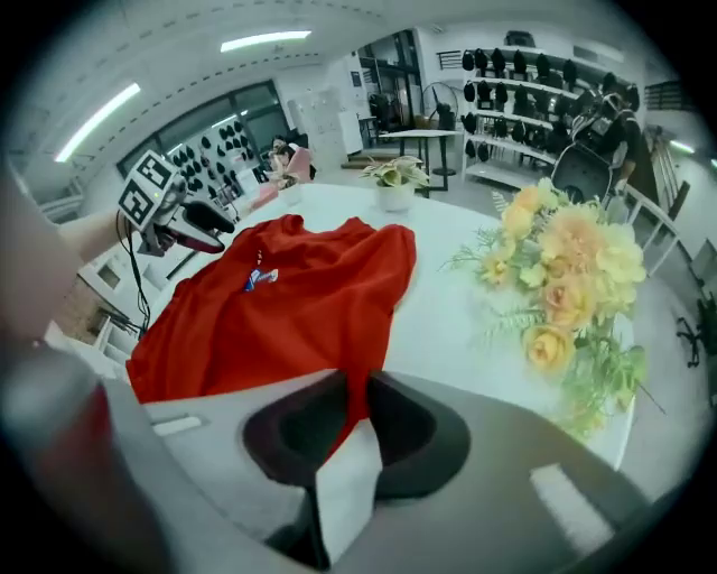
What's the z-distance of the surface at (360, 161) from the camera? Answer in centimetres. about 324.1cm
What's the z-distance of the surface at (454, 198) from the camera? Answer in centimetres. about 172.9cm
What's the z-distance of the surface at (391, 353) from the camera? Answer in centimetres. about 12.8cm
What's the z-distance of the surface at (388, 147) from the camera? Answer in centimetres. about 343.6cm
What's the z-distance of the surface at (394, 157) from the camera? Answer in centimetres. about 280.9cm
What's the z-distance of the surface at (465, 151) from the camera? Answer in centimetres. about 166.1cm
